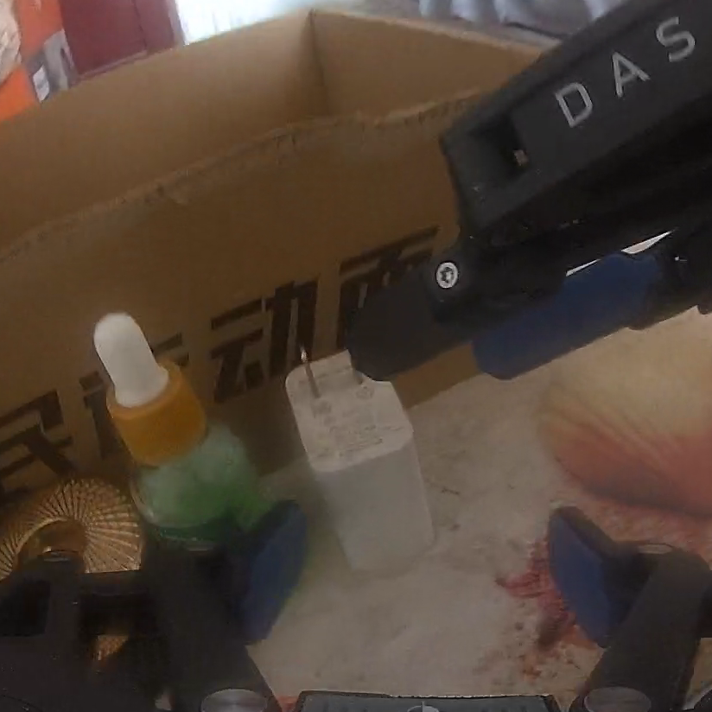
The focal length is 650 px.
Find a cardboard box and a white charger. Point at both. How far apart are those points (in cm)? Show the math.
Cardboard box: at (230, 192), depth ~ 14.9 cm
White charger: at (354, 425), depth ~ 16.3 cm
Offset in the image plane ~ 6.5 cm
Depth offset = 16.3 - 14.9 = 1.4 cm
Distance = sqrt(offset in the image plane**2 + depth offset**2) = sqrt(6.5**2 + 1.4**2) = 6.6 cm
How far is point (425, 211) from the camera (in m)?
0.184
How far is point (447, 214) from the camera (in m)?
0.188
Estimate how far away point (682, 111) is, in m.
0.067
